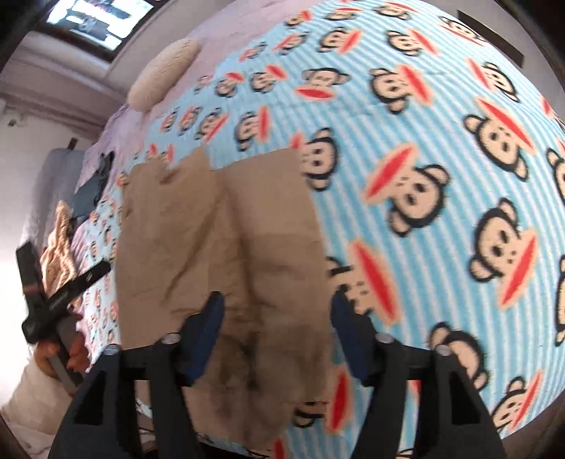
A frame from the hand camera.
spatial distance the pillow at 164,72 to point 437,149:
76.6 cm.
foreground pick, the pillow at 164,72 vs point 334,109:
Point 334,109.
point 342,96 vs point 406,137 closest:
Point 406,137.
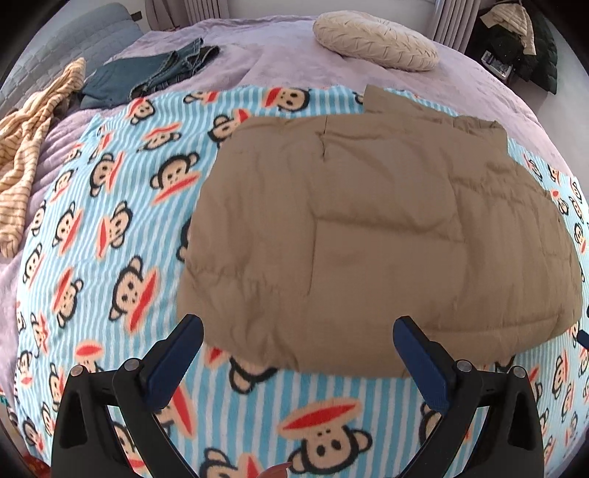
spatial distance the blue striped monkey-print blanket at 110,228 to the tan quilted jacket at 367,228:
30.9 cm.
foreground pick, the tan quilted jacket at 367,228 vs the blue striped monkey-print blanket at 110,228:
The tan quilted jacket.
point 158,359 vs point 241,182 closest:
Point 158,359.
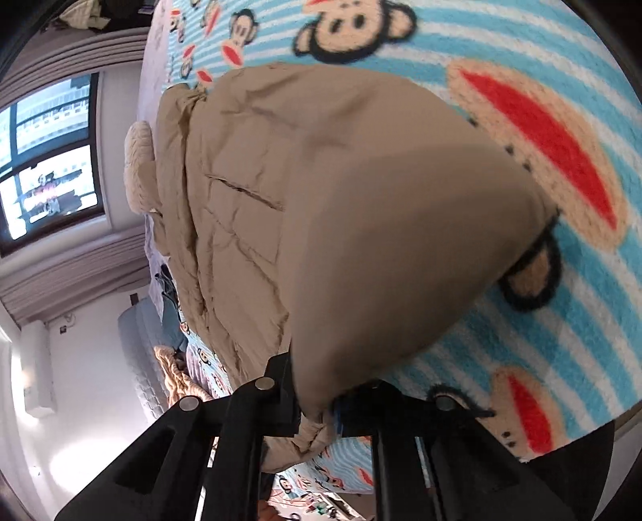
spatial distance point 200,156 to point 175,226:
16.5 cm.
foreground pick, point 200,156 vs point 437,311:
Point 437,311.
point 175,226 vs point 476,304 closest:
Point 476,304.
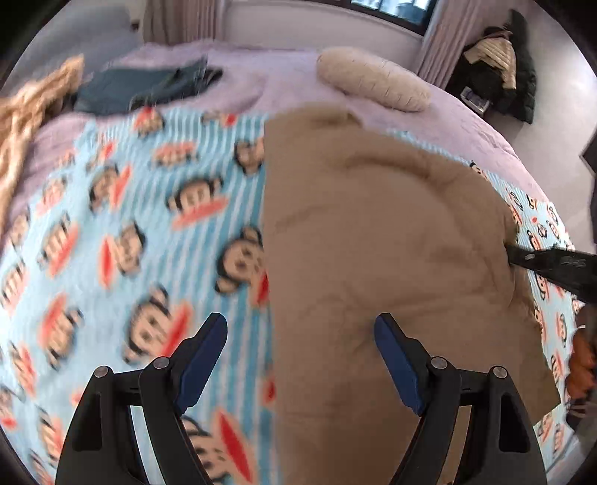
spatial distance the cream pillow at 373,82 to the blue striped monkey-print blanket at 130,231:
59.4 cm.
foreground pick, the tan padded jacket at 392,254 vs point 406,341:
Point 406,341.
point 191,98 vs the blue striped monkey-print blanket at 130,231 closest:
The blue striped monkey-print blanket at 130,231.
